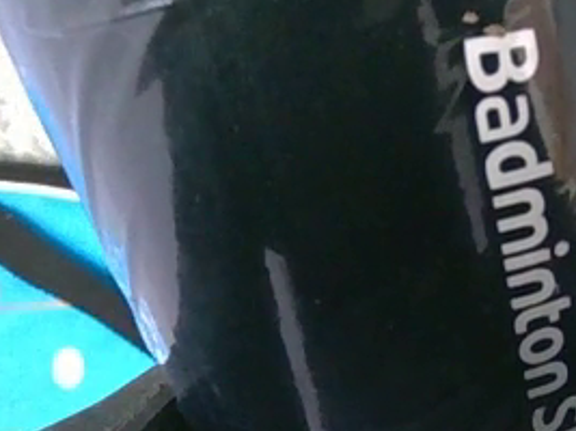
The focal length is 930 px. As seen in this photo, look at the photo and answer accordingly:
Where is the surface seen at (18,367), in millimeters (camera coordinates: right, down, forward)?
(-107, 63, 418)

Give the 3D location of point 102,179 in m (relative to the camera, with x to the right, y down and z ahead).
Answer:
(-0.017, -0.003, 0.096)

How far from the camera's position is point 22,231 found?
1.330 feet

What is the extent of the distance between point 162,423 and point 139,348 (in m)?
0.270

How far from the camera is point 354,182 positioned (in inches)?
3.24

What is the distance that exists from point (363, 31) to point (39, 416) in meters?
0.365

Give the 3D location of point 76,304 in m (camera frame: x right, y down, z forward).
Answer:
(-0.078, 0.035, 0.388)

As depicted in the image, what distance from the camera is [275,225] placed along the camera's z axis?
0.285 ft

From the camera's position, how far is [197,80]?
0.082 m

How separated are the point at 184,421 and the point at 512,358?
0.151 ft

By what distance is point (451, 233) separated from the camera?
0.084 metres

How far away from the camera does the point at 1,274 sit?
419mm

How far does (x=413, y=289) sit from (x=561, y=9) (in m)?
0.029

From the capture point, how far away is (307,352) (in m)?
0.094

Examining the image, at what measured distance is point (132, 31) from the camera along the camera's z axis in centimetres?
8.2

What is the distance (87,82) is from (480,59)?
0.035 metres

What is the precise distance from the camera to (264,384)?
99 millimetres
